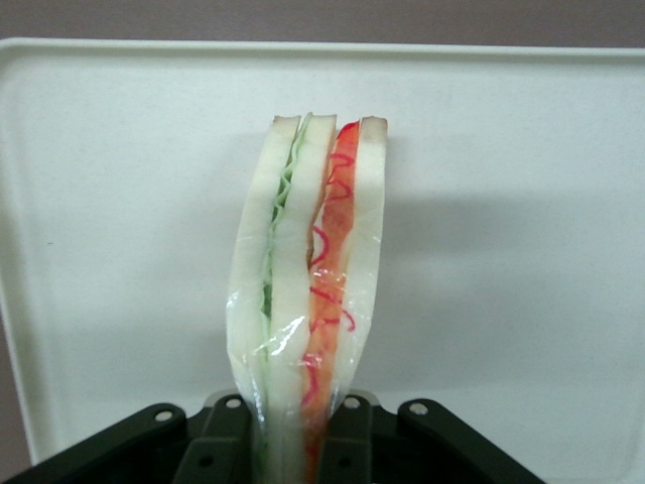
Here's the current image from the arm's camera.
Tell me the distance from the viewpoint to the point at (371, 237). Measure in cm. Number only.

12.6

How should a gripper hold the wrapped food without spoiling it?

Grip gently, without squashing the bread.

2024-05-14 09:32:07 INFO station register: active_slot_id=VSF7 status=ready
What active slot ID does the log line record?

The log line records the active slot ID as VSF7.

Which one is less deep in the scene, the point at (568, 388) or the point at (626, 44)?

point at (626, 44)

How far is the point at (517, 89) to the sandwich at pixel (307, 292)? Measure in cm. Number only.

15.3

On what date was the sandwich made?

The photo doesn't show when the sandwich was made.

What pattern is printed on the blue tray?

The tray is plain and whitish, not blue.

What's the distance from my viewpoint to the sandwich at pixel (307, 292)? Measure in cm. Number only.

12.1

